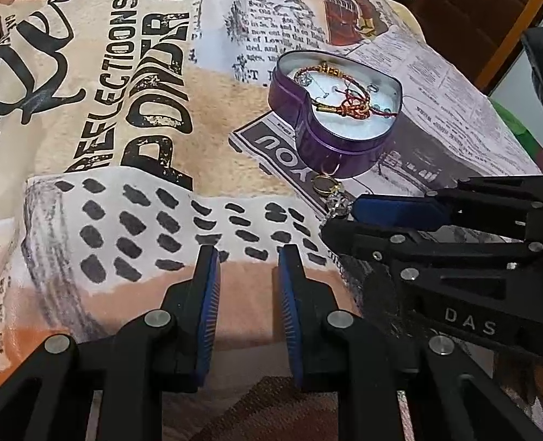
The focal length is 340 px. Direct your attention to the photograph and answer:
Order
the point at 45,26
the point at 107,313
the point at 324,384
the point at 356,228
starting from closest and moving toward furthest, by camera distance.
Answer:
the point at 324,384 < the point at 107,313 < the point at 356,228 < the point at 45,26

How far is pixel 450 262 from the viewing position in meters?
0.117

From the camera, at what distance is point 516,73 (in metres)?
0.901

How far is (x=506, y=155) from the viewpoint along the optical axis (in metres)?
0.269

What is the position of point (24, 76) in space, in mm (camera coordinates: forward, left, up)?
(180, 184, 100)

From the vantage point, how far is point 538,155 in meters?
0.299

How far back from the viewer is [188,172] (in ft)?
0.539

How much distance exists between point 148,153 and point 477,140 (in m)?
0.282

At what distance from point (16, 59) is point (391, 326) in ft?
0.994

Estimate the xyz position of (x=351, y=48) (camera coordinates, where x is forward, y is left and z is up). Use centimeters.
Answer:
(29.4, -8.3, 16.8)

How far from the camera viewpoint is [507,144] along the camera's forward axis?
285 mm

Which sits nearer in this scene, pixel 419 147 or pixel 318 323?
pixel 318 323

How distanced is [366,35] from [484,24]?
1.714m

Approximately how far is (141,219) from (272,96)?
0.143 m

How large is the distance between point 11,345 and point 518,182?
244 millimetres

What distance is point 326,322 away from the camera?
0.082 metres

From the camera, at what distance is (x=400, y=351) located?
2.96 inches

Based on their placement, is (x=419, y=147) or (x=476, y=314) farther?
(x=419, y=147)

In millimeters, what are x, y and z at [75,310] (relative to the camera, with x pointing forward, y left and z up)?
(100, 67, -34)

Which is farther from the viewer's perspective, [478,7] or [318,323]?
[478,7]

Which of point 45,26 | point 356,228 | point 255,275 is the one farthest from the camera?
point 45,26

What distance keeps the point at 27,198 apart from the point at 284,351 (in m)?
0.121

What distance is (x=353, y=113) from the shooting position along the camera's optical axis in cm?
20.9
